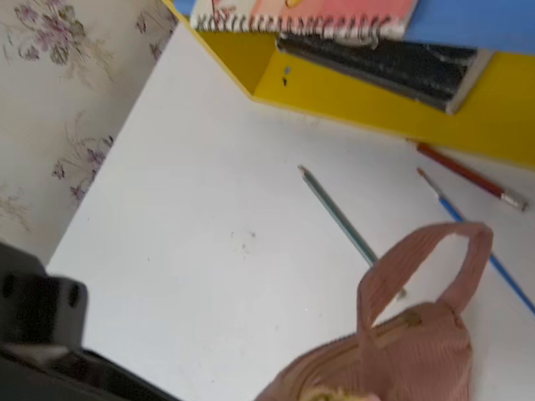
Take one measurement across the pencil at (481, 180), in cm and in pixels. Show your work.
Real size ≈ 10.3 cm
Edges: (418, 144), (526, 207)
Size in pixels = √((526 − 418)² + (207 − 144)²) = 125 px
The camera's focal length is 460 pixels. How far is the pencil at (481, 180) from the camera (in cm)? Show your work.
Depth = focal length × real size / size in pixels = 460 × 10.3 / 125 = 37.9 cm
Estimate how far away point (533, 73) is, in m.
0.37
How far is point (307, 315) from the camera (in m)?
0.42
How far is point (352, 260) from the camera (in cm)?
41.2
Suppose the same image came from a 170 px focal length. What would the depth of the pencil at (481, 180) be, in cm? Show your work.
Depth = focal length × real size / size in pixels = 170 × 10.3 / 125 = 14.0 cm
